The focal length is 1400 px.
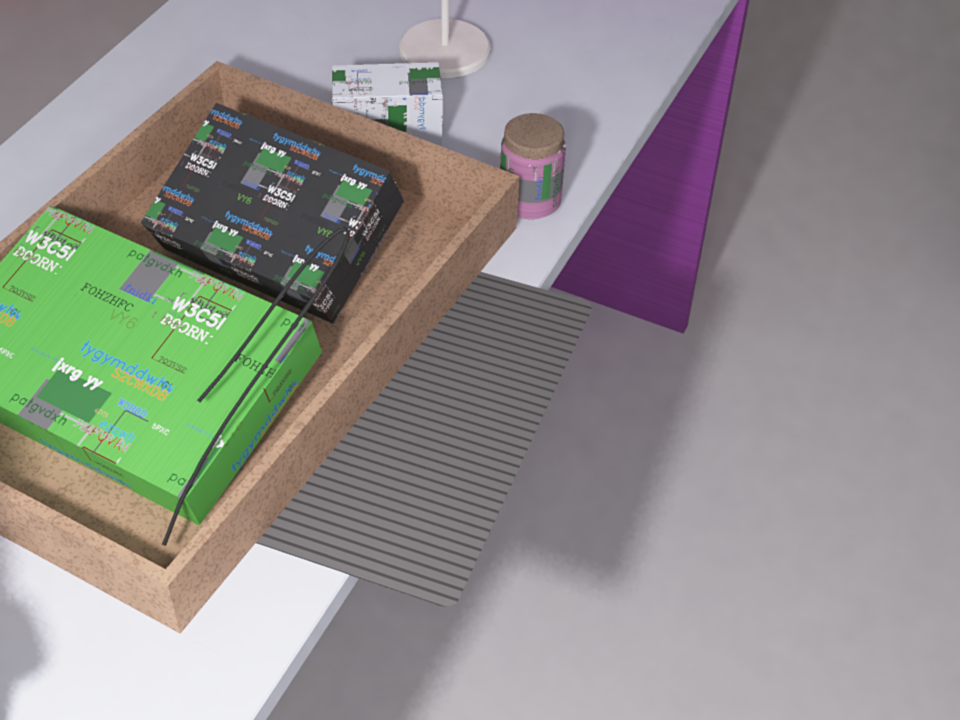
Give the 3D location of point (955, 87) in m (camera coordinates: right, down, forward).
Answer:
(0.984, -0.564, 2.901)

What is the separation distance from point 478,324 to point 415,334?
7.7cm

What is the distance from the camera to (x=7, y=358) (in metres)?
1.319

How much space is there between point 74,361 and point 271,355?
206mm

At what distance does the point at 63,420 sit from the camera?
1.278 m

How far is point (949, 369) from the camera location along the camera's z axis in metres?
2.363

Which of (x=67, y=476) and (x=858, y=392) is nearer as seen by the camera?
(x=67, y=476)

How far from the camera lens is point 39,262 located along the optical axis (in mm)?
1377

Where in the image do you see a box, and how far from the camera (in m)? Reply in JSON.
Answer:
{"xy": [273, 210], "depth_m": 1.431}

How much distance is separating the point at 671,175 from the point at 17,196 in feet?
3.364

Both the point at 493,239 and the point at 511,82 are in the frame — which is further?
the point at 511,82

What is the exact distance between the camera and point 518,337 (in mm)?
1442

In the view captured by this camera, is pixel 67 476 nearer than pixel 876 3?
Yes

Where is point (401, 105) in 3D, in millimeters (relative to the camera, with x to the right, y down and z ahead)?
(-89, -289, 1594)

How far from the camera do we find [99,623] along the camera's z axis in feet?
3.944

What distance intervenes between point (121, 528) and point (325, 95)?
2.178 ft

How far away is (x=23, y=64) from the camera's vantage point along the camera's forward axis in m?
2.882

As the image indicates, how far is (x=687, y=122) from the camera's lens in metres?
2.101
